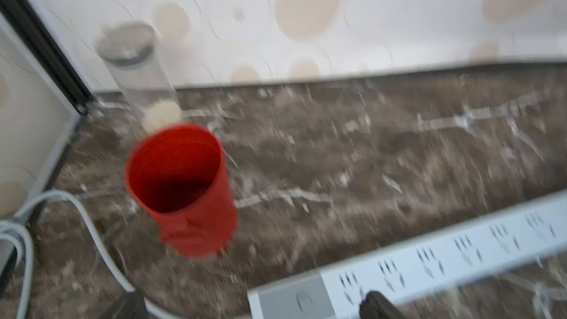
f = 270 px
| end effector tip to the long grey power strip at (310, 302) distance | 18.5cm |
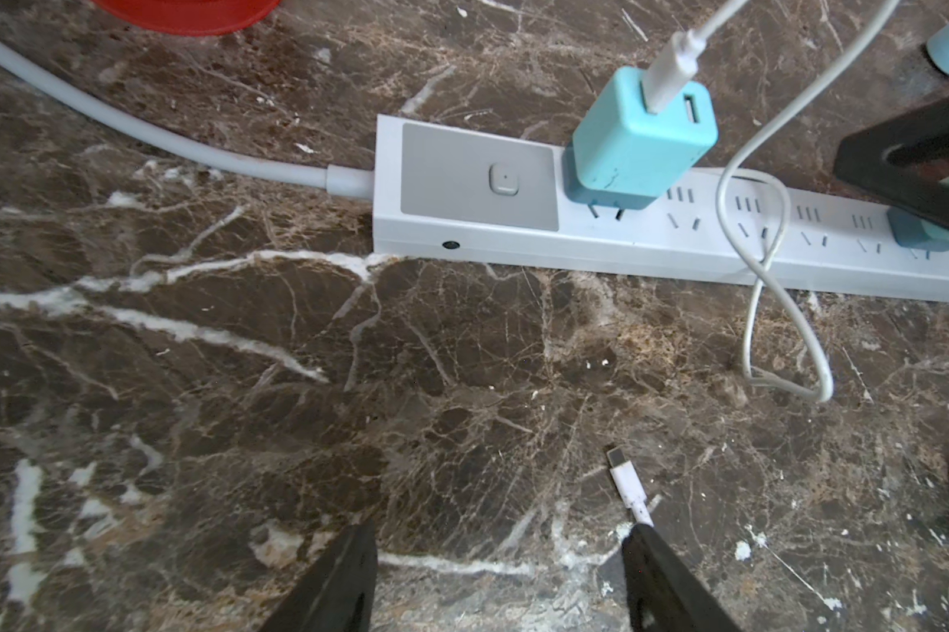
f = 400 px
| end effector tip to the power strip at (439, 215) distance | 10.8cm |
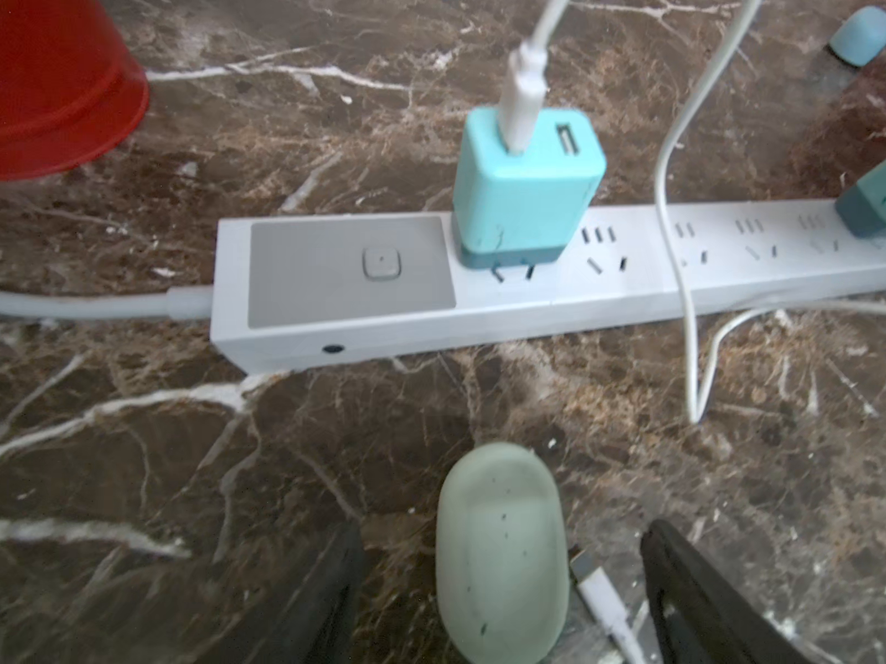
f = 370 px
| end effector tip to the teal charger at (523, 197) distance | 8.8cm |
